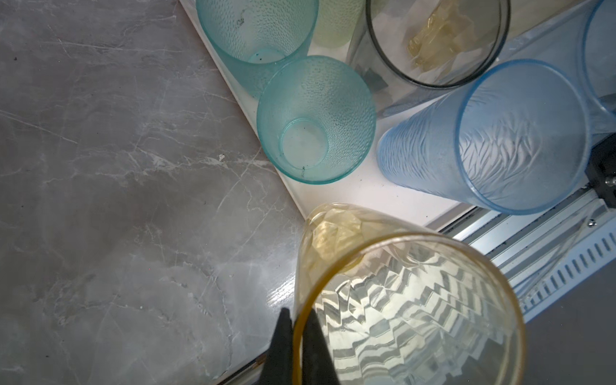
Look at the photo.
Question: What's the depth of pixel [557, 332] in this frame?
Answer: Depth: 313 mm.

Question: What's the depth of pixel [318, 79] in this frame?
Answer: Depth: 161 mm.

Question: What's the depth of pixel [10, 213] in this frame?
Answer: Depth: 254 mm.

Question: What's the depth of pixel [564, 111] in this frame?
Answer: Depth: 153 mm.

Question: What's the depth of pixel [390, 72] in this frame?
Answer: Depth: 137 mm.

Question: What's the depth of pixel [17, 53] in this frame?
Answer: Depth: 246 mm.

